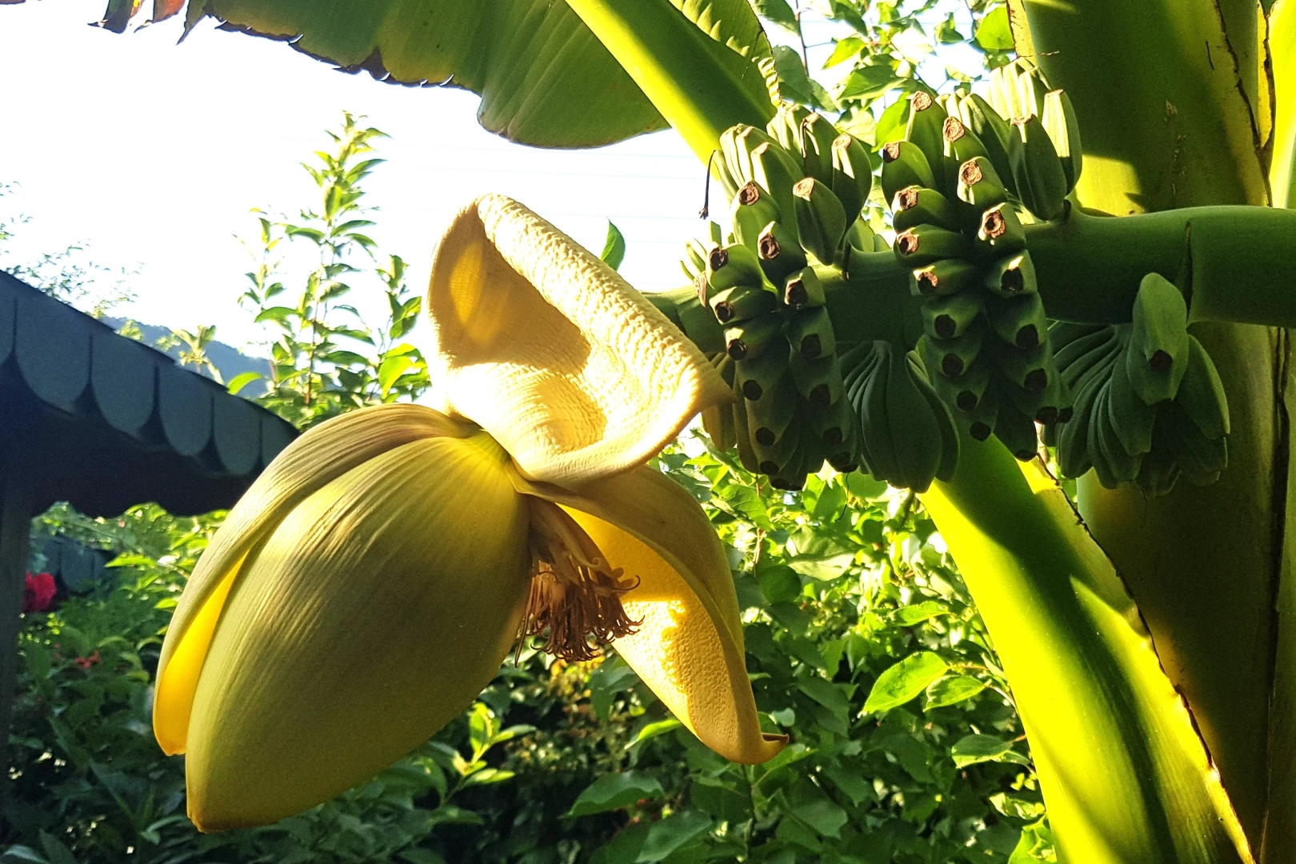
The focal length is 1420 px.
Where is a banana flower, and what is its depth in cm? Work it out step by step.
Location: (459, 543)
Endpoints: (190, 776), (692, 346)
Size in pixels = sqrt((692 - 190)^2 + (776 - 346)^2) = 661 px
Actual size: about 32.2 cm
Depth = focal length * actual size / size in pixels = 1420 * 32.2 / 661 = 69.2 cm
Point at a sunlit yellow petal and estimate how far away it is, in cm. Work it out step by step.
Location: (357, 629)
Endpoints: (198, 822), (504, 454)
Size in pixels = sqrt((504 - 198)^2 + (822 - 454)^2) = 479 px
Actual size: about 22.7 cm
Depth = focal length * actual size / size in pixels = 1420 * 22.7 / 479 = 67.3 cm
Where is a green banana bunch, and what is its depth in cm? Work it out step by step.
Location: (1143, 398)
Endpoints: (1143, 278), (1162, 494)
Size in pixels = sqrt((1162 - 1143)^2 + (494 - 278)^2) = 217 px
Actual size: about 11.6 cm
Depth = focal length * actual size / size in pixels = 1420 * 11.6 / 217 = 75.9 cm
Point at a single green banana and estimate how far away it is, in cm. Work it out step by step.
Location: (911, 428)
Endpoints: (893, 350), (922, 491)
Size in pixels = sqrt((922 - 893)^2 + (491 - 350)^2) = 144 px
Actual size: about 7.8 cm
Depth = focal length * actual size / size in pixels = 1420 * 7.8 / 144 = 76.9 cm
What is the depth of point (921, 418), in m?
0.770
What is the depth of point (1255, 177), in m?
0.925
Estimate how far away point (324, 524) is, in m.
0.676
